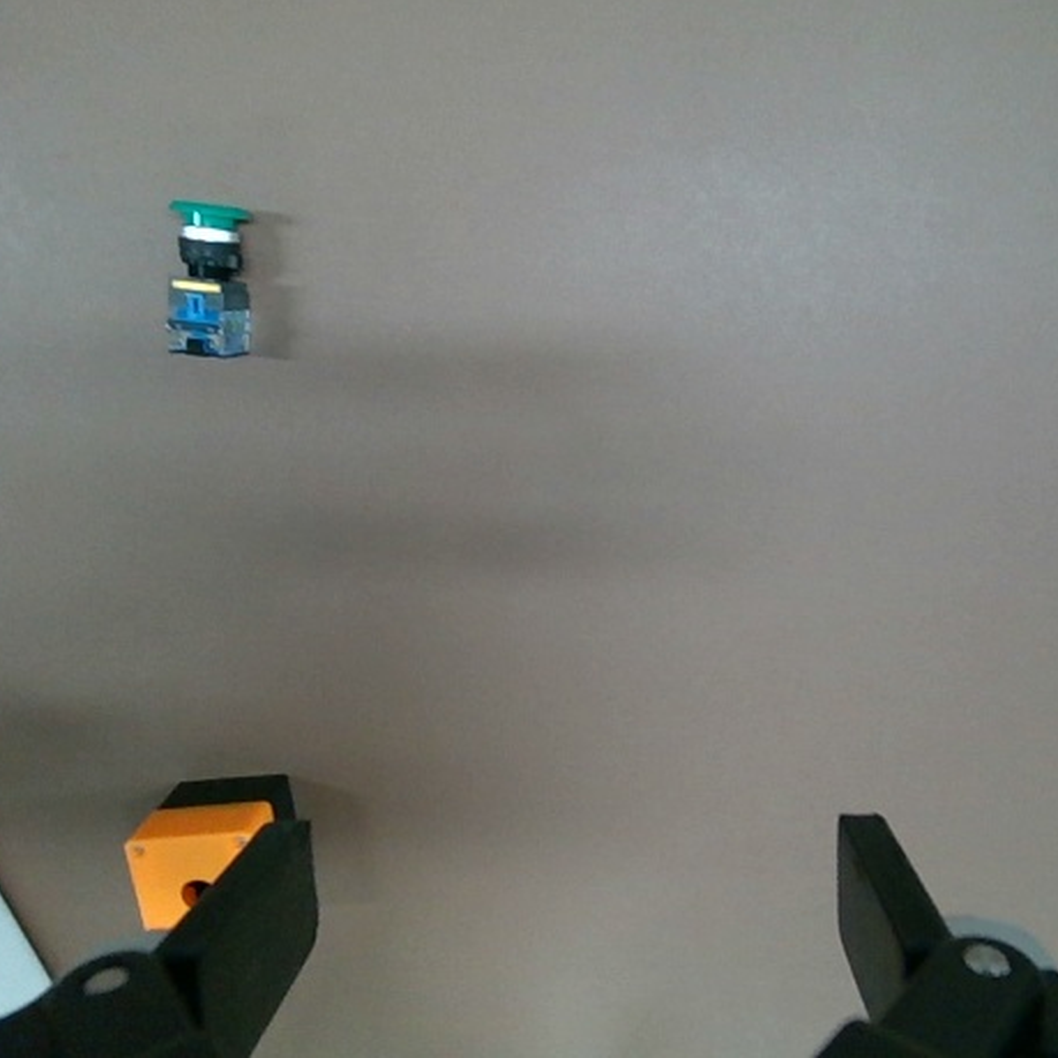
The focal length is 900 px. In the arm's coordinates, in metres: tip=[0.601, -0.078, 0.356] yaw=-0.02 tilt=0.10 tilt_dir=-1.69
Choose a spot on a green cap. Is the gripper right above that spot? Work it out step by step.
Green cap: at (201, 215)
Where the gripper would land: (615, 474)
Gap right in the image ≈ -0.208 m
Gap up in the image ≈ 0.144 m
Image right, in the arm's axes = (cos(yaw), sin(yaw)) = (cos(-0.02), sin(-0.02)) = (1.000, -0.020)
Image up, in the arm's axes = (-sin(yaw), cos(yaw)) = (0.020, 1.000)
Move = gap right × image right + gap up × image up = -0.208 × (1.000, -0.020) + 0.144 × (0.020, 1.000) = (-0.205, 0.148) m
Target = tip + move = (0.601, -0.078) + (-0.205, 0.148) = (0.396, 0.070) m
Length of the move = √((-0.205)² + 0.148²) = 0.253 m
Lined up (within 0.02 m)? 0.253 ≥ 0.02, so no
